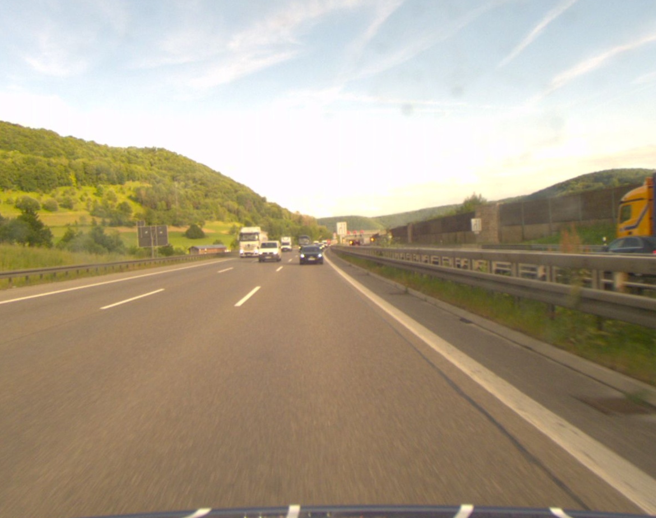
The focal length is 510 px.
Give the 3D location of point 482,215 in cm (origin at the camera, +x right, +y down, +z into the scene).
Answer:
(2050, -587, 7049)

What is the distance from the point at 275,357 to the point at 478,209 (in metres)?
67.6

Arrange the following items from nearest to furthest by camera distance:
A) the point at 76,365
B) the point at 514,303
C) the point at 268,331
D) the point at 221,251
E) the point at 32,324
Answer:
1. the point at 76,365
2. the point at 514,303
3. the point at 268,331
4. the point at 32,324
5. the point at 221,251

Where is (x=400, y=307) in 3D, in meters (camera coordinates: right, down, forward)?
(1.76, 1.20, 12.99)

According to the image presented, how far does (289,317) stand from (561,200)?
168 ft

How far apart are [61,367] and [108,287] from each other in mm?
14841

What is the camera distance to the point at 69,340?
359 inches

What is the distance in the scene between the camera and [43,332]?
393 inches

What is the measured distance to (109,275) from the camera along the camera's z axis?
96.4 feet

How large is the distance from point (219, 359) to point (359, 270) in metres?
22.1

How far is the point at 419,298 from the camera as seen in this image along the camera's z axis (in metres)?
14.1

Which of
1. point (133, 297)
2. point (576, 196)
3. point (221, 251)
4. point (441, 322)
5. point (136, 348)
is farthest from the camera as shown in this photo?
point (221, 251)

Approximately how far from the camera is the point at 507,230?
65610 mm

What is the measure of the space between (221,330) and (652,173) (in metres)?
52.9

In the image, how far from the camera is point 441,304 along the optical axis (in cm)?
1250

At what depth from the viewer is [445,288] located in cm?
1419

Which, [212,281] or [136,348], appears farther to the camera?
[212,281]

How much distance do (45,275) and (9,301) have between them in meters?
12.4

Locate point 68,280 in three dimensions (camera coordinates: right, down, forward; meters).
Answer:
(-13.49, 1.13, 25.46)

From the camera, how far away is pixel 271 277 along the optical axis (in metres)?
25.0

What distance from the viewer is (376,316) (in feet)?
37.6

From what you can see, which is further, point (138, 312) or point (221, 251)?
point (221, 251)

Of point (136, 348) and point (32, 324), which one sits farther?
point (32, 324)
